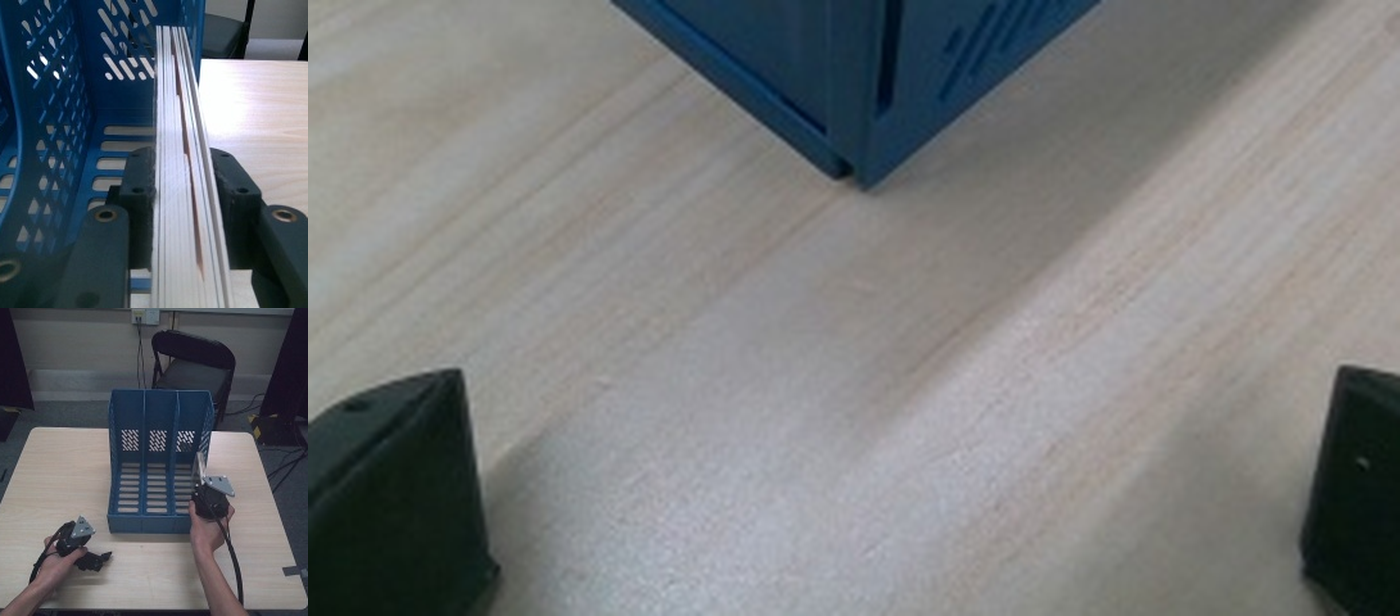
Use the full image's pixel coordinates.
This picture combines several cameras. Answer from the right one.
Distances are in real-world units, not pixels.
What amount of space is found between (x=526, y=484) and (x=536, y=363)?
0.63 inches

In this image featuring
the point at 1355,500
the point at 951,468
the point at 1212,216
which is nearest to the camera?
the point at 1355,500

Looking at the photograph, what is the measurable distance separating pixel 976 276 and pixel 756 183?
0.110 feet

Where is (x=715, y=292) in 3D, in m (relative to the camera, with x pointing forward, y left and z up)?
(0.112, 0.019, 0.002)

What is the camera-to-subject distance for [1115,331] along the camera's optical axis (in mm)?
112

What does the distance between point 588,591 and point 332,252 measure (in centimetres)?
6.0

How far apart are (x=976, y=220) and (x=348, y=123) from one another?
0.307 feet

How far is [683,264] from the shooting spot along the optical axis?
114mm

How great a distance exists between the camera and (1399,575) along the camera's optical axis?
0.075 meters

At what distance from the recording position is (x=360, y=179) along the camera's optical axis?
0.118 metres

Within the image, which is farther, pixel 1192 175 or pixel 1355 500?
pixel 1192 175

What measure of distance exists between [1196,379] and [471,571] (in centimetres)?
8.9

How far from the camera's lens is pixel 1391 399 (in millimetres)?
75

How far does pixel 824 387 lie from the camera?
10.6 centimetres

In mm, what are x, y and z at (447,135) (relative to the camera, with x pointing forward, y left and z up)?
(123, 60, 25)

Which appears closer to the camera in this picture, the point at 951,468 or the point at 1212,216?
the point at 951,468

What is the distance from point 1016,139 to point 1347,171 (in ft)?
0.156

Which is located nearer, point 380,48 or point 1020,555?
point 1020,555

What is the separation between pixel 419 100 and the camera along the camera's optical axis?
0.413 ft

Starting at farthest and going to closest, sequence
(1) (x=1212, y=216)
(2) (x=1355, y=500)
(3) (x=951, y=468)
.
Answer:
(1) (x=1212, y=216), (3) (x=951, y=468), (2) (x=1355, y=500)

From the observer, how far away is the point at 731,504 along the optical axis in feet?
0.322

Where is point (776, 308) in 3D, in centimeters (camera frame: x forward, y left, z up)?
(11.1, 1.0, 0.0)

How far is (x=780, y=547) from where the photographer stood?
0.316 feet
